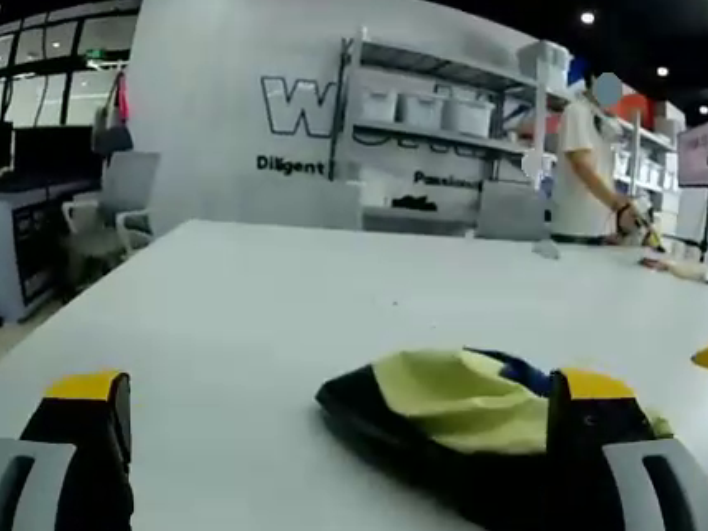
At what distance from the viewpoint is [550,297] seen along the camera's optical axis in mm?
643

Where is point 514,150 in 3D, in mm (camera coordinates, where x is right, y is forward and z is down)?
(1190, 2284, -808)

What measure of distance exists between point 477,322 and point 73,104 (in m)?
3.690

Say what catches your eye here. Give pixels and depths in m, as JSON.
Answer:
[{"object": "large white table", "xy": [297, 305], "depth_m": 0.515}]

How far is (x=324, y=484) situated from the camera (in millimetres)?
212

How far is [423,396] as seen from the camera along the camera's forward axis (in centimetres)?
27.2

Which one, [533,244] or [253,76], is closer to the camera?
[533,244]

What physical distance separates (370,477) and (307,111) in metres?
2.679

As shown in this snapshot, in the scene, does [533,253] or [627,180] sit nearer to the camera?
[533,253]

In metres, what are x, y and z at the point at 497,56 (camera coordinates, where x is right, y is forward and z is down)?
(1.402, 2.688, -1.925)

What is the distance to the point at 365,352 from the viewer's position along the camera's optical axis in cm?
40.7

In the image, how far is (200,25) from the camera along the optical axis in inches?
76.70

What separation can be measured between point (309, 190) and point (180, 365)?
989 mm

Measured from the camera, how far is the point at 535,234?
227.3 cm

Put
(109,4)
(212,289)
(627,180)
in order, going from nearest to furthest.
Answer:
(212,289), (109,4), (627,180)

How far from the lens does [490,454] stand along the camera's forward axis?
0.215 m

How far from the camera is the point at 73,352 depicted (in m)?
0.280

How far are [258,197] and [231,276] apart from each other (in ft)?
2.147
